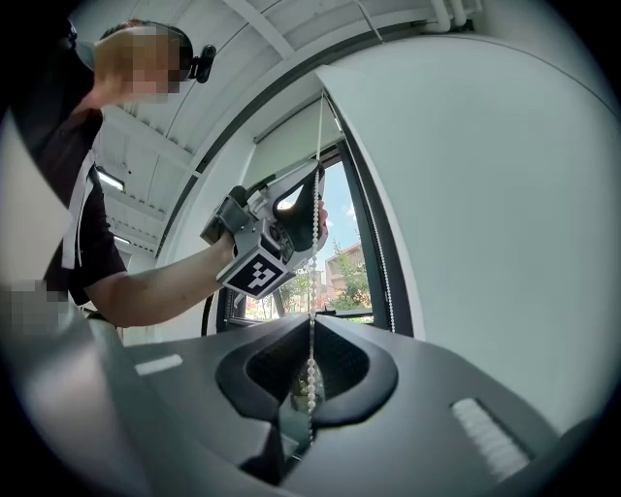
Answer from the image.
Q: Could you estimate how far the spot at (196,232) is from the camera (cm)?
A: about 56.7 cm
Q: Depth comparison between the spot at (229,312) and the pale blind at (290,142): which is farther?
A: the pale blind at (290,142)
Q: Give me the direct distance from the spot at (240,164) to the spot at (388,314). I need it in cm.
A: about 117.9 cm
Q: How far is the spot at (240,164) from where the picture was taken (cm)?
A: about 89.2 cm
